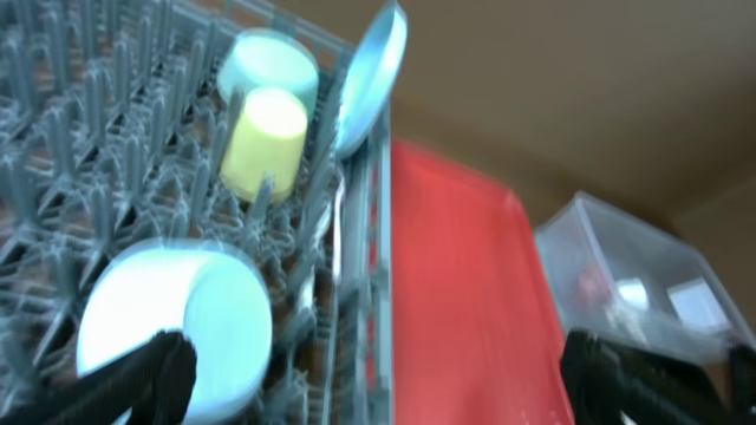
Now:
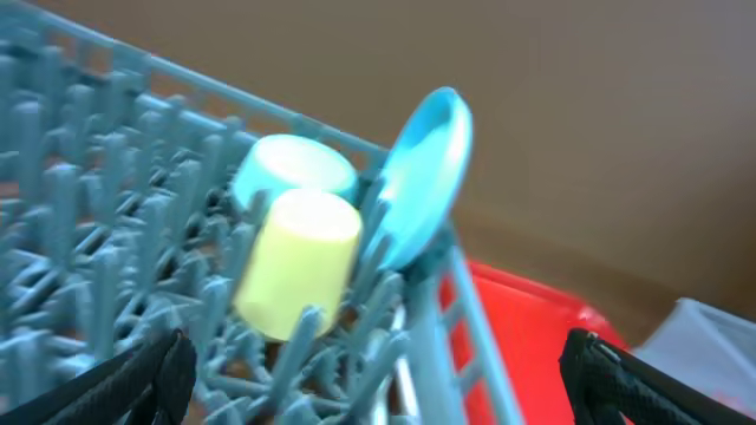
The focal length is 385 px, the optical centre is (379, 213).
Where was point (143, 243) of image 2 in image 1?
[151, 127]
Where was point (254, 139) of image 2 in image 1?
[235, 34]
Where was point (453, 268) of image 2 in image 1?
[381, 161]
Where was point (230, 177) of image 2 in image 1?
[216, 69]
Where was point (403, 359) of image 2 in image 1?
[337, 220]
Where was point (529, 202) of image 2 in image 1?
[493, 101]
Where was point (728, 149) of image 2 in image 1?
[684, 67]
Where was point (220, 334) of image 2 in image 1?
[209, 195]
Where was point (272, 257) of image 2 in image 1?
[242, 146]
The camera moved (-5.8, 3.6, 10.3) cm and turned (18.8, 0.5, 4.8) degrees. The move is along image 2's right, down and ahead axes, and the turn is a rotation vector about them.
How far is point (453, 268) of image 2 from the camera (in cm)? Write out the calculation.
Match in image 1: (381, 161)
Lens distortion: small
Corrected for the turn = (381, 161) rotated by (-18.8, -0.5, -4.8) degrees = (379, 289)
Parallax in x = 379 - 453 = -74 px
Pixels from centre = 379 - 379 = 0 px
Depth = (focal length · move right - pixels from centre · move ahead) / parallax = (385 · (-5.8) - 0 · 10.3) / (-74) = (-2233 - 0) / (-74) = -2233 / (-74) = 30.2 cm
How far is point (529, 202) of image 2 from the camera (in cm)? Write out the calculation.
Match in image 1: (493, 101)
Lens distortion: small
Corrected for the turn = (493, 101) rotated by (-18.8, -0.5, -4.8) degrees = (480, 222)
Parallax in x = 480 - 529 = -49 px
Pixels from centre = 480 - 379 = 101 px
Depth = (focal length · move right - pixels from centre · move ahead) / parallax = (385 · (-5.8) - 101 · 10.3) / (-49) = (-2233 - 1040.3) / (-49) = -3273.3 / (-49) = 66.8 cm
